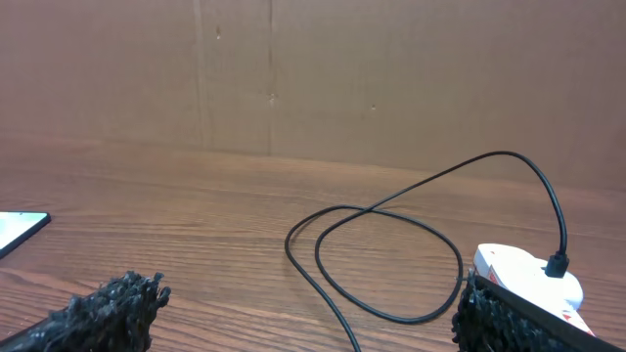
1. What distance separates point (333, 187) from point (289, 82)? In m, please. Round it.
0.21
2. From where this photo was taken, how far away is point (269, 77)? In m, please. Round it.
0.58
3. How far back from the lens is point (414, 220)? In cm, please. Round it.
45
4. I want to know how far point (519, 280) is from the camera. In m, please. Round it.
0.28
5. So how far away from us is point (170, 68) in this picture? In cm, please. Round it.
60
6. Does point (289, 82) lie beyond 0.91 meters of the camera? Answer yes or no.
no
